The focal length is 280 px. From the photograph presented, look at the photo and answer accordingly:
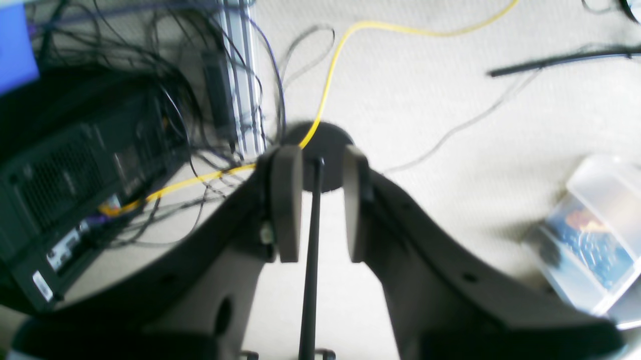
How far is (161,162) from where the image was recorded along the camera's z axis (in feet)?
2.11

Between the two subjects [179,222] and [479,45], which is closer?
[479,45]

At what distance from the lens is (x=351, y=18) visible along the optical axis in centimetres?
58.2

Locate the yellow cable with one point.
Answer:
[331,74]

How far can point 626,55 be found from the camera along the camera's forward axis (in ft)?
1.98

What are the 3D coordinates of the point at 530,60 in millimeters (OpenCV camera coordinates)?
(480, -275, 623)

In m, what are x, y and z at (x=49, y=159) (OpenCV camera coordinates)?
(-0.362, -0.028, 0.360)

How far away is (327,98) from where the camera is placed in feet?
2.22

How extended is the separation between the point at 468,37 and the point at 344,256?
2.475 ft

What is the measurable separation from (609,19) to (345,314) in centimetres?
123.0

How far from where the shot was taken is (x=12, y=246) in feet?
1.01

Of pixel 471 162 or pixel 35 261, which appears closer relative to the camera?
pixel 35 261

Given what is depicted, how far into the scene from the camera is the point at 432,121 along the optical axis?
0.71m

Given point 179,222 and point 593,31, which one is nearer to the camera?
point 593,31

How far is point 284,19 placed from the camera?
58.4 cm

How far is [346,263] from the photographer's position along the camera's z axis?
1016 mm

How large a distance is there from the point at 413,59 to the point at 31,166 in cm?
69.1

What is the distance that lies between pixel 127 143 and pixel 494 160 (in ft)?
2.92
